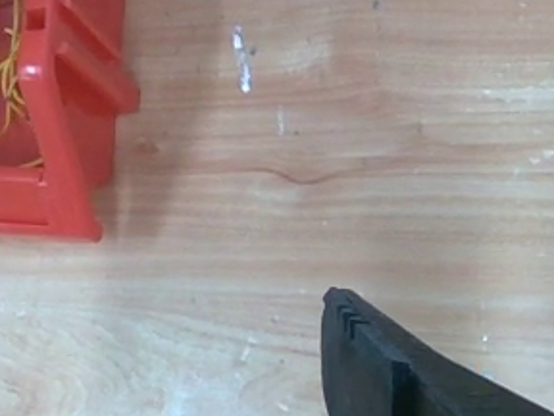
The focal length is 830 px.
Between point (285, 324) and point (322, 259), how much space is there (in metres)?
0.025

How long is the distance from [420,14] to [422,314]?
0.102 meters

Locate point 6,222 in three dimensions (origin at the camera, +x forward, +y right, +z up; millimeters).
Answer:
(274, -92, -5)

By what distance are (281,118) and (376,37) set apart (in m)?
0.043

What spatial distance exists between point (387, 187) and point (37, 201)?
0.116m

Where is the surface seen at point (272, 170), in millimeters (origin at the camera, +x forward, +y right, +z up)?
(291, -2, 13)

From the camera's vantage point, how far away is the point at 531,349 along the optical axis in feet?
0.858

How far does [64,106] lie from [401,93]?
0.113 meters

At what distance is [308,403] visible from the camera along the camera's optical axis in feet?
0.893

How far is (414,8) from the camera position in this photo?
0.959ft

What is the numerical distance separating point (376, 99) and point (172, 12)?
86 mm

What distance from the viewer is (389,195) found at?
0.921ft

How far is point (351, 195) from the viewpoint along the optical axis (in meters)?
0.283

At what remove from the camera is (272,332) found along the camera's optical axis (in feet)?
0.917

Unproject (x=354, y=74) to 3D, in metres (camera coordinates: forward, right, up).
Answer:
(0.292, 0.026, 0.046)

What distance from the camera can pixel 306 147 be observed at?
0.290 metres

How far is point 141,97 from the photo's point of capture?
30.8cm

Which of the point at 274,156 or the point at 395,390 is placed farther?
the point at 274,156

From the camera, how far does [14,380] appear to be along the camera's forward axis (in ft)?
0.971

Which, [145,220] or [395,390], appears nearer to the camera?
[395,390]
